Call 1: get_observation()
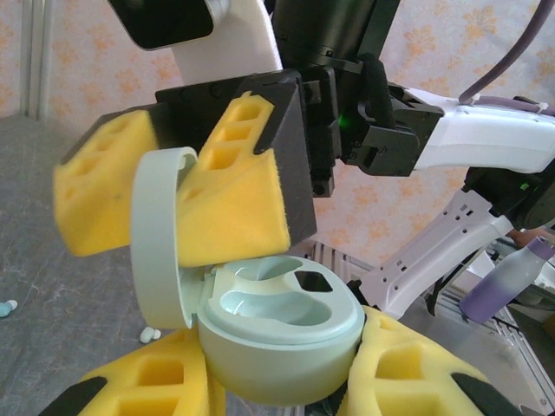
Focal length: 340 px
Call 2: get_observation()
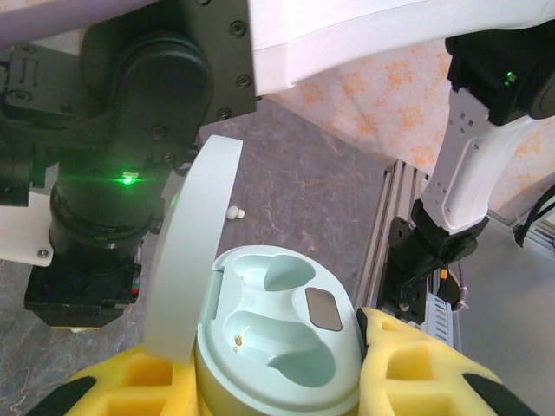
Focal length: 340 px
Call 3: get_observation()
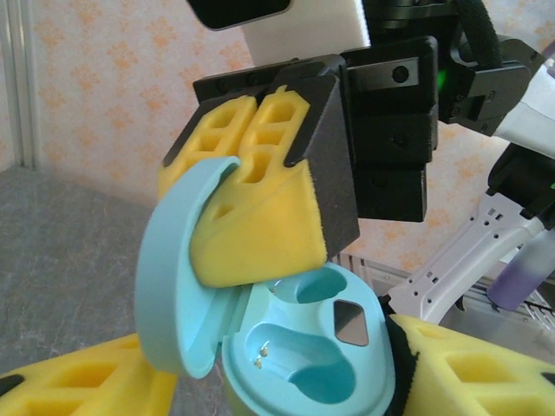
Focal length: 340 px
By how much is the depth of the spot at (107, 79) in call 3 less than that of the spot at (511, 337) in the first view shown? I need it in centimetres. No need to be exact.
15 cm

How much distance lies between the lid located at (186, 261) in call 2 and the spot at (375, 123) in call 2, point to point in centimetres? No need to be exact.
76 cm

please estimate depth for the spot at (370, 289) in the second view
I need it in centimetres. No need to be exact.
48 cm

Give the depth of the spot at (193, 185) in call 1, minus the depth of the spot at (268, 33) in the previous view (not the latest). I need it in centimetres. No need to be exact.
-4 cm

